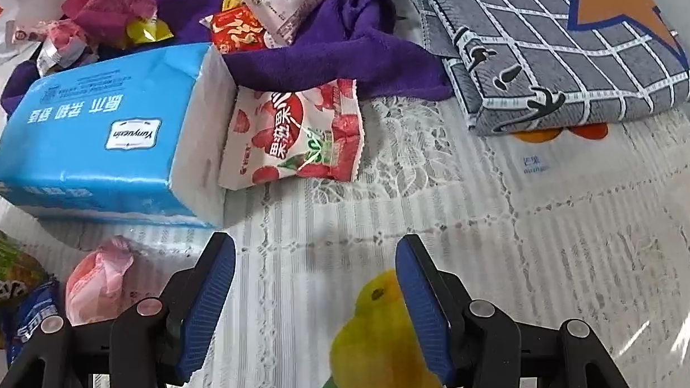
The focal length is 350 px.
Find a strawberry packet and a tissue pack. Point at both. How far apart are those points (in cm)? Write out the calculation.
Strawberry packet: at (309, 133), depth ≈ 16.6 cm
Tissue pack: at (123, 138), depth ≈ 13.4 cm
Difference across the image ≈ 8.1 cm
Depth difference = 16.6 - 13.4 = 3.2 cm
Distance = √(difference across the image² + depth difference²) = √(8.1² + 3.2²) = 8.7 cm
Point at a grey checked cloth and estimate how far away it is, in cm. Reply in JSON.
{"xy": [493, 9], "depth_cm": 19.1}
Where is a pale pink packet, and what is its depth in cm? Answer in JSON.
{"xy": [95, 283], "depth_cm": 12.5}
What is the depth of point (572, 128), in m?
0.17
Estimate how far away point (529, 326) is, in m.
0.07
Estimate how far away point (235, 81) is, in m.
0.20
